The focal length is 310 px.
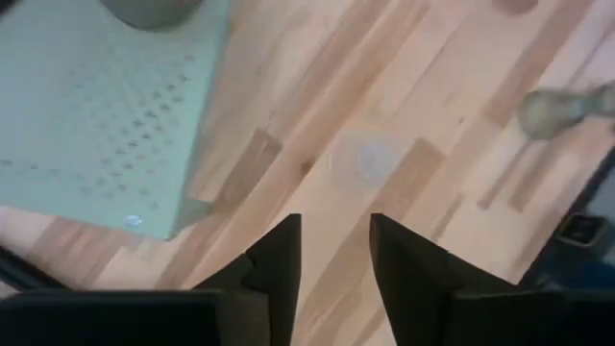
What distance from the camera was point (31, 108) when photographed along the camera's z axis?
22.4 centimetres

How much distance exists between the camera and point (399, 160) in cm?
42.3

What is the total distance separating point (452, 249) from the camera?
1.393ft

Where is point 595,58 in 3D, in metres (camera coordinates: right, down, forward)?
(0.446, -0.183, 0.483)

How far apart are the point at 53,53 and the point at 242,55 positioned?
21.3 cm

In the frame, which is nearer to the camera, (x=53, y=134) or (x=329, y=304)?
(x=53, y=134)

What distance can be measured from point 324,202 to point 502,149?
0.274 metres

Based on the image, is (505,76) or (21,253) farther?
(505,76)

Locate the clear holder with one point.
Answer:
[365, 158]

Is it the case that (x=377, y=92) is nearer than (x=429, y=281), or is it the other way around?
(x=429, y=281)

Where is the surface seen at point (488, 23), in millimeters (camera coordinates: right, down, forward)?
(267, -226, 460)

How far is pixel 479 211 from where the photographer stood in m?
0.435

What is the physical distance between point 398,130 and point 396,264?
0.364m

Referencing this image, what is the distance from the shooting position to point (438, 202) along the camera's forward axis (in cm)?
42.7

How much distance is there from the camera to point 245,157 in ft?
1.292

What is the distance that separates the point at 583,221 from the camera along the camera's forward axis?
1.323ft

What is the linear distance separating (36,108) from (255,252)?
24.8 cm

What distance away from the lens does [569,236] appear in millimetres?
404
